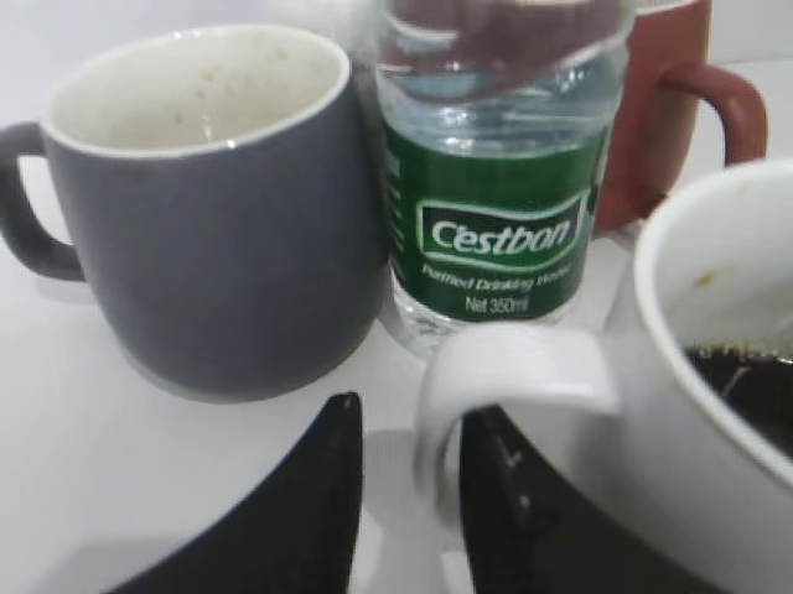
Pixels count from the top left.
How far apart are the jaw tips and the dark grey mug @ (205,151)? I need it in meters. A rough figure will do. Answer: 0.07 m
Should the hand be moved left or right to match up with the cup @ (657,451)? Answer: right
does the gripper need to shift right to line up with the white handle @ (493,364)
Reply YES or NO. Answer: YES
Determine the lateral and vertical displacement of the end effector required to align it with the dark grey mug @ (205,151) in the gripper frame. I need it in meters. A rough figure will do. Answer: left: 0.04 m, up: 0.05 m
